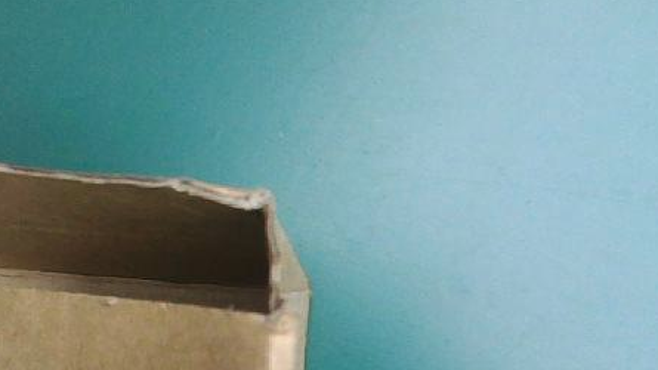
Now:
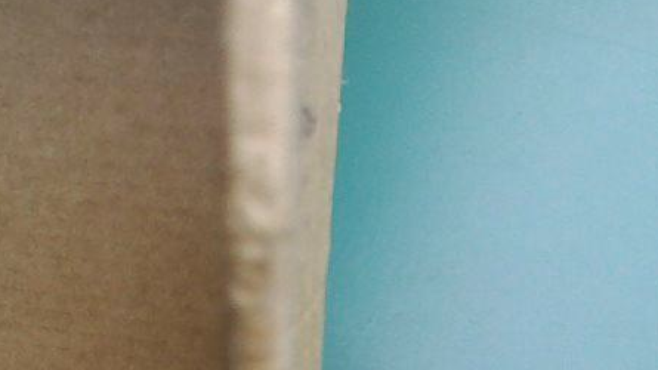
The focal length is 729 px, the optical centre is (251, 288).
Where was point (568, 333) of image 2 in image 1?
[471, 178]
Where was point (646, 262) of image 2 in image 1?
[625, 64]
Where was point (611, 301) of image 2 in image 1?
[551, 128]
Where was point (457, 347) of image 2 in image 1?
[301, 187]
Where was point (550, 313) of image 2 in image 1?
[452, 142]
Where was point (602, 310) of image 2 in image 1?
[533, 142]
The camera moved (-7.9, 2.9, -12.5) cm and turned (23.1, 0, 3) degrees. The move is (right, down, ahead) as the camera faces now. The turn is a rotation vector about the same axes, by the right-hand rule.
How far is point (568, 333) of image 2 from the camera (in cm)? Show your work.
Same point in image 1: (471, 178)
Lens distortion: small
Corrected for the turn = (471, 178) rotated by (-23.1, 0, -3) degrees = (477, 465)
Parallax in y = 465 - 333 = 132 px
Pixels from centre = 465 - 288 = 177 px
Depth = (focal length · move down - pixels from centre · move ahead) / parallax = (729 · 2.9 - 177 · (-12.5)) / 132 = (2114.1 - (-2212.5)) / 132 = 4326.6 / 132 = 32.8 cm
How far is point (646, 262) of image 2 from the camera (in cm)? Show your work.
Same point in image 1: (625, 64)
Lens distortion: small
Corrected for the turn = (625, 64) rotated by (-23.1, 0, -3) degrees = (605, 346)
Parallax in y = 346 - 262 = 84 px
Pixels from centre = 346 - 288 = 58 px
Depth = (focal length · move down - pixels from centre · move ahead) / parallax = (729 · 2.9 - 58 · (-12.5)) / 84 = (2114.1 - (-725)) / 84 = 2839.1 / 84 = 33.8 cm
